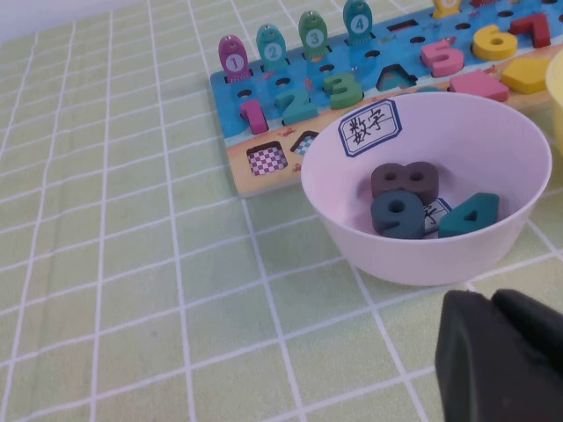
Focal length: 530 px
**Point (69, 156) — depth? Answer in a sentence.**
Point (69, 156) sits 0.457 m from the camera.

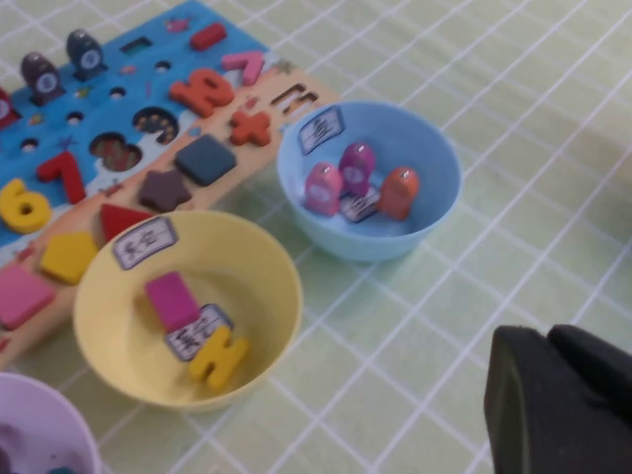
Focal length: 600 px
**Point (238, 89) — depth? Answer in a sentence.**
Point (238, 89) sits 0.479 m from the camera.

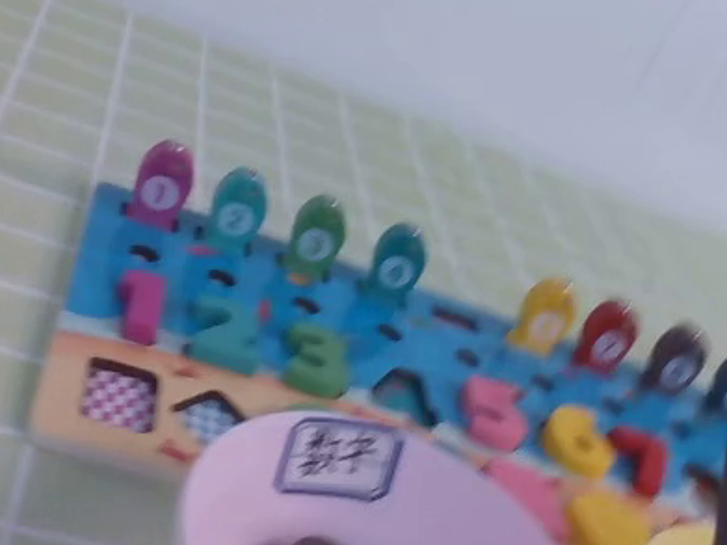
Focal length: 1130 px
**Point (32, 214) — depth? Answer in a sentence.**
Point (32, 214) sits 0.480 m from the camera.

